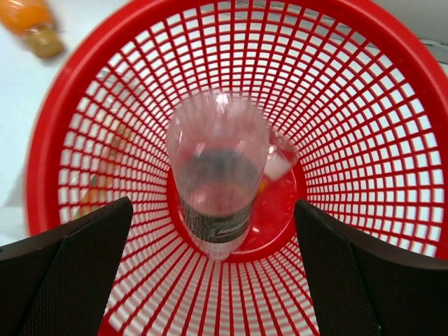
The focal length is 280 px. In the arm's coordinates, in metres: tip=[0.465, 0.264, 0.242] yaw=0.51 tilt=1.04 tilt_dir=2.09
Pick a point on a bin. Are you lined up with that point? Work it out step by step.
Bin: at (64, 105)
Going straight down, the gripper lands at: (221, 209)
Error right in the picture ~ -0.089 m
Error up in the picture ~ 0.056 m
Picture right, in the arm's axes = (cos(yaw), sin(yaw)) = (cos(0.51), sin(0.51)) = (0.873, 0.488)
Picture up, in the arm's axes = (-sin(yaw), cos(yaw)) = (-0.488, 0.873)
Move = error right * picture right + error up * picture up = -0.089 * (0.873, 0.488) + 0.056 * (-0.488, 0.873) = (-0.105, 0.005) m
New position = tip + move = (0.465, 0.264) + (-0.105, 0.005) = (0.360, 0.269) m
Length of the move = sqrt((-0.105)**2 + 0.005**2) = 0.105 m
Lined up (within 0.02 m)? 0.105 >= 0.02, so no
